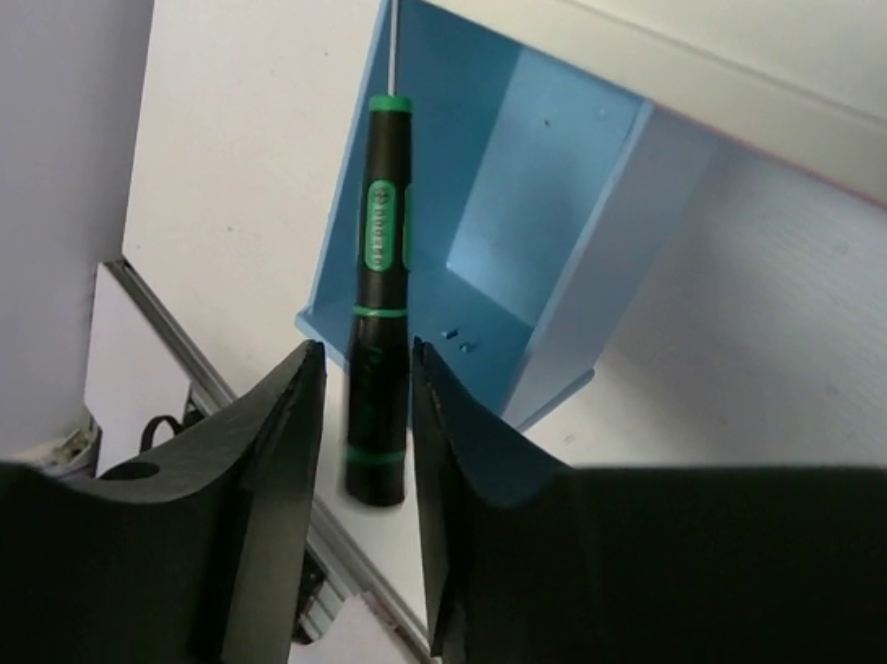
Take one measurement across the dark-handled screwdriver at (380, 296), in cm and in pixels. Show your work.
Real size ≈ 9.5 cm
Endpoints: (374, 505), (386, 93)
Apparent size = sqrt((386 - 374)^2 + (505 - 93)^2) = 412 px
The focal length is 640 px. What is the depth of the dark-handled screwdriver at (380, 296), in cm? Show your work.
Distance from the camera = focal length * real size / apparent size = 640 * 9.5 / 412 = 14.8 cm
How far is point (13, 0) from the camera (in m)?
0.475
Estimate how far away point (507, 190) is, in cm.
22.2
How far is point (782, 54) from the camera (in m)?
0.094
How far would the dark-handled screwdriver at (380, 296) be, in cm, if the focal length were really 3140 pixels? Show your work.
Distance from the camera = focal length * real size / apparent size = 3140 * 9.5 / 412 = 72.4 cm
